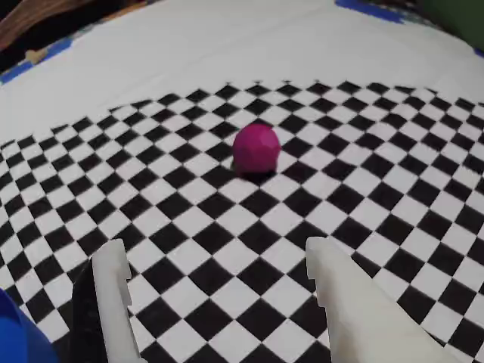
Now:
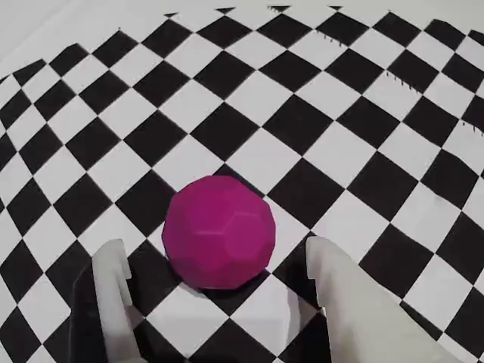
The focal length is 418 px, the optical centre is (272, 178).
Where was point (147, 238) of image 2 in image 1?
[220, 163]
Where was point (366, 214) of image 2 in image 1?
[324, 154]
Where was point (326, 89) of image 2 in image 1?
[308, 112]
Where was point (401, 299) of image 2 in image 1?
[342, 183]
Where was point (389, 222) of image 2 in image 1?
[336, 157]
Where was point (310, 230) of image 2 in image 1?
[298, 159]
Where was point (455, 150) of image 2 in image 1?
[373, 133]
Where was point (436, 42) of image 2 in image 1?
[371, 92]
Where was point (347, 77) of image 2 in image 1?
[319, 108]
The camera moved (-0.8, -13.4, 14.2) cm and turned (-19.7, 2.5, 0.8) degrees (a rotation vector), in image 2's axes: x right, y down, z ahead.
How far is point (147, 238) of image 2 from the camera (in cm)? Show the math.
Match in image 1: (220, 163)
Lens distortion: too large to triangulate
Depth ≈ 13.9 cm
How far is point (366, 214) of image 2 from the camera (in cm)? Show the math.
Match in image 1: (324, 154)
Lens distortion: small
With the camera's turn undone = (324, 154) rotated by (19.7, -2.5, -0.8) degrees = (308, 0)
Disparity in y = 0 - 214 = -214 px
Pixels from centre = 0 - 178 = -178 px
Depth = (focal length * move down - pixels from centre * move ahead) / disparity = (418 * (-13.4) - (-178) * 14.2) / (-214) = (-5601.2 - (-2527.6)) / (-214) = -3073.6 / (-214) = 14.4 cm
